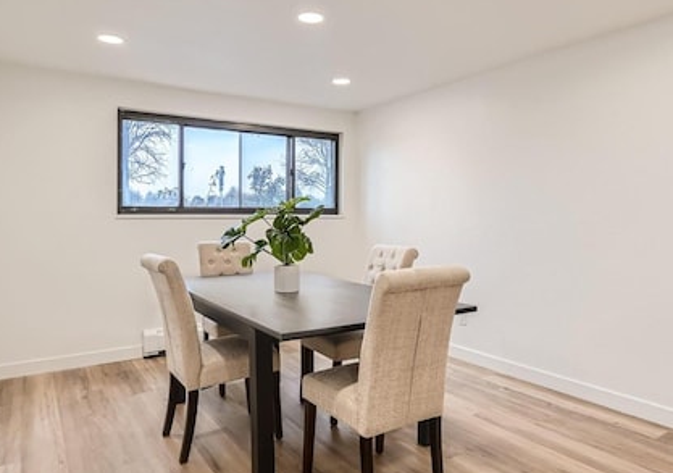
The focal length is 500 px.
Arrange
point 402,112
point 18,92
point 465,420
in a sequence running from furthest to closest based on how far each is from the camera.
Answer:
point 402,112 → point 18,92 → point 465,420

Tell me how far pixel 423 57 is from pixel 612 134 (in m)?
1.40

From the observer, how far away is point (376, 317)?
1835mm

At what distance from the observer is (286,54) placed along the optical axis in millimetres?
3493

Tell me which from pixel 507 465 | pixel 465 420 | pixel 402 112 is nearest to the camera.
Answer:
pixel 507 465

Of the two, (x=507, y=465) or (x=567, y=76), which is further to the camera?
(x=567, y=76)

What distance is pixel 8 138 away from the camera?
3.88 metres

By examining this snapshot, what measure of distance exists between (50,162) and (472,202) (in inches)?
131

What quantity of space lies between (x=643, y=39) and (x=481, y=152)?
1370mm

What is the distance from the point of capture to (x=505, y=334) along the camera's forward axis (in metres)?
3.71

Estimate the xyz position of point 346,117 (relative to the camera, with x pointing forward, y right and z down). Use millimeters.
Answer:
(5480, 121, -1316)

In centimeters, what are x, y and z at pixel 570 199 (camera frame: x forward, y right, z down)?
(325, 159, -25)

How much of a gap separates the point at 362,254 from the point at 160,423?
3.00 m

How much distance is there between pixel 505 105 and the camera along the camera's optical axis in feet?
12.1

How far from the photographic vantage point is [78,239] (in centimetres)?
413

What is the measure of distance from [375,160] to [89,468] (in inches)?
146

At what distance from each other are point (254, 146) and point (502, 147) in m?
2.46

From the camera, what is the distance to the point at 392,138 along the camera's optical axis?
16.3 ft

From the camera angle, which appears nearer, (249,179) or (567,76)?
(567,76)

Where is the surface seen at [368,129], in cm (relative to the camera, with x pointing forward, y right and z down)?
(532, 36, -114)

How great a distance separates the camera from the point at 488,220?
3865mm

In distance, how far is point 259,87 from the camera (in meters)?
4.44

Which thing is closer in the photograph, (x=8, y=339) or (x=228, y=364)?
(x=228, y=364)
